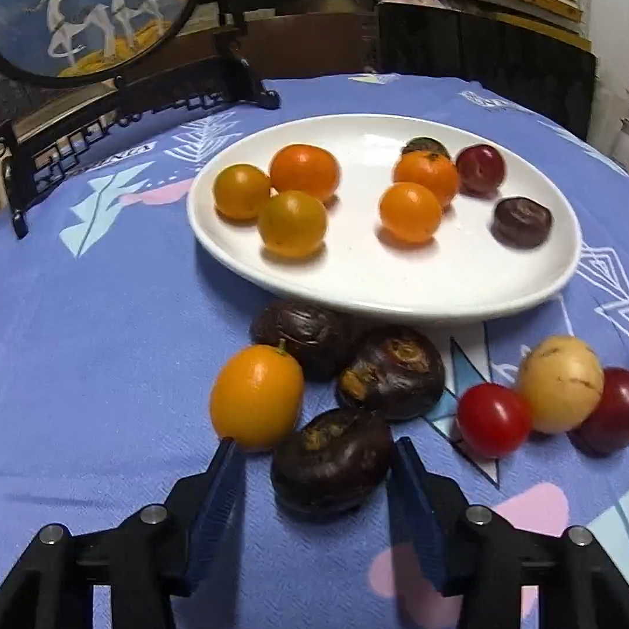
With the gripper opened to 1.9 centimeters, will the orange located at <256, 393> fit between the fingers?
no
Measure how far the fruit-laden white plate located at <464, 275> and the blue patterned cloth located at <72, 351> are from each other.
about 23.1 centimeters
